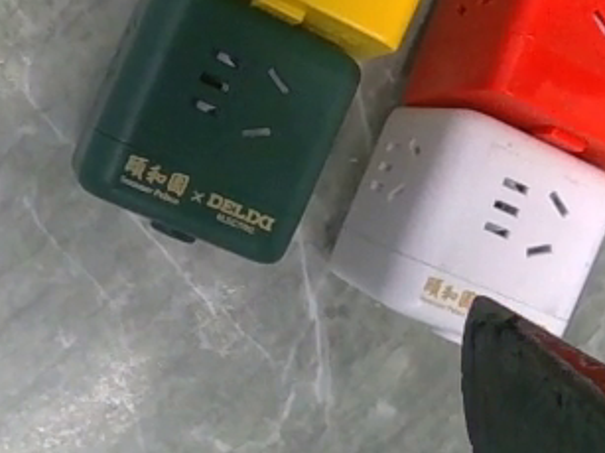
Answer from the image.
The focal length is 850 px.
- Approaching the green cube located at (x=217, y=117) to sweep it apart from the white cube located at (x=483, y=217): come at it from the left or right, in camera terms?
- right
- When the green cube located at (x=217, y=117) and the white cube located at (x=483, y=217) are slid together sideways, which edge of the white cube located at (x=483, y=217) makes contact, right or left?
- left
